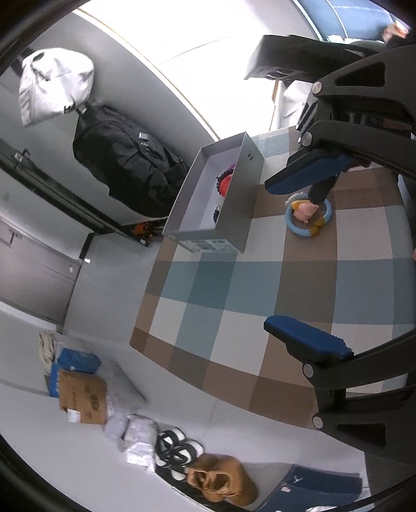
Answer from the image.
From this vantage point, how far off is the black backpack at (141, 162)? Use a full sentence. The black backpack at (141, 162) is at a depth of 18.6 inches.
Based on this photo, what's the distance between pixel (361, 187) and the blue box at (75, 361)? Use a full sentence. In the real scene, pixel (361, 187) and the blue box at (75, 361) are separated by 54.9 inches, point to point.
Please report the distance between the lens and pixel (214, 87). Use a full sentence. In camera coordinates, pixel (214, 87) has a depth of 19.1 inches.
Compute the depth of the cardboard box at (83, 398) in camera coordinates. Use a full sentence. The range from the camera to the cardboard box at (83, 398) is 22.9 inches.
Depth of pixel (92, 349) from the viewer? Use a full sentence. Pixel (92, 349) appears at a camera distance of 45.1 inches.
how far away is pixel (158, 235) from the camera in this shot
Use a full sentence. The estimated depth of pixel (158, 235) from the camera is 46.1 inches.
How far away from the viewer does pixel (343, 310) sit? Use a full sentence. Pixel (343, 310) has a depth from the camera of 6.0 inches.
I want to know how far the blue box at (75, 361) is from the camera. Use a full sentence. The camera depth at the blue box at (75, 361) is 32.2 inches.
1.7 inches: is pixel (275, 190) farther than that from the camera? yes
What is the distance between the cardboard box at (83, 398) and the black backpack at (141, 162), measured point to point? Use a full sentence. The Euclidean distance from the cardboard box at (83, 398) to the black backpack at (141, 162) measures 40.3 inches.
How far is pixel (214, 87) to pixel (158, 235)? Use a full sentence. The direct distance between pixel (214, 87) and pixel (158, 235) works out to 35.2 inches.
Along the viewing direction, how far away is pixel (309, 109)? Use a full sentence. Measured from the camera, pixel (309, 109) is 6.6 inches away.
